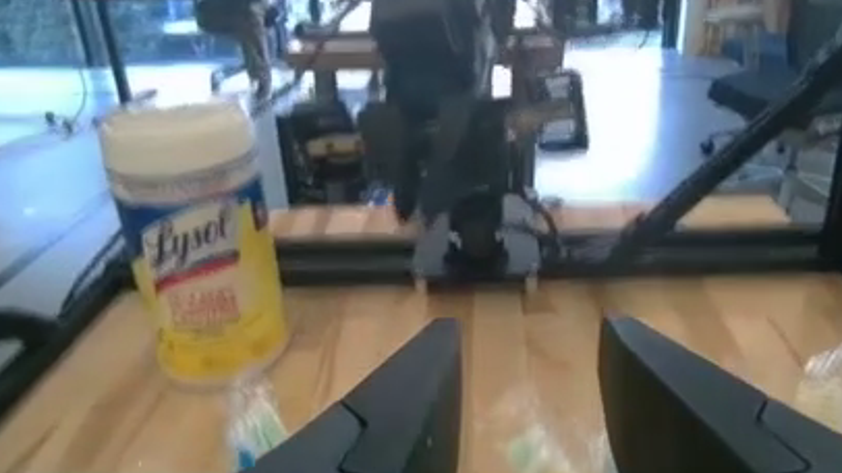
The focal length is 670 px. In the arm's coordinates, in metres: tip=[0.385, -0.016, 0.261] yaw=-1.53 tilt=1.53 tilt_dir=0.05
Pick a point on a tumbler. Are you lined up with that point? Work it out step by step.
Tumbler: pixel (534, 459)
Going straight down, the gripper lands: below the image
Error right in the image ≈ 0.019 m
Error up in the image ≈ 0.266 m
Image right, in the arm's axes = (cos(yaw), sin(yaw)) = (cos(-1.53), sin(-1.53)) = (0.041, -0.999)
Image up, in the arm's axes = (-sin(yaw), cos(yaw)) = (0.999, 0.041)
Move = error right · image right + error up · image up = 0.019 · (0.041, -0.999) + 0.266 · (0.999, 0.041) = (0.267, -0.008) m
New position = tip + move = (0.385, -0.016) + (0.267, -0.008) = (0.652, -0.024) m
Length of the move = √(0.267² + (-0.008)²) = 0.267 m
Lined up (within 0.02 m)? 0.267 ≥ 0.02, so no
